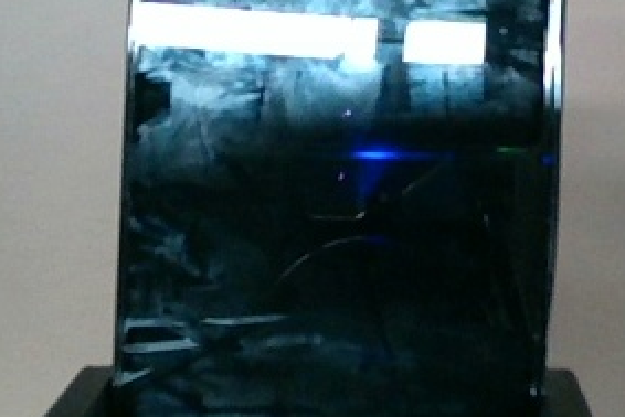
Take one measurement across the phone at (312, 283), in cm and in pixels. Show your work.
Actual size ~ 6.9 cm
Edges: (119, 275), (547, 294)
Size in the image = sqrt((547 - 119)**2 + (294 - 275)**2) = 428 px
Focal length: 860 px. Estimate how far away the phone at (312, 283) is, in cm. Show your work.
Distance = focal length * actual size / size in the image = 860 * 6.9 / 428 = 13.9 cm
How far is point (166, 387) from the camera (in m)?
0.137
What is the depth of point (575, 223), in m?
0.399
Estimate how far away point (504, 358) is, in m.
0.137
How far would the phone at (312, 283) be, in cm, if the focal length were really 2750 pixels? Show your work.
Distance = focal length * actual size / size in the image = 2750 * 6.9 / 428 = 44.3 cm
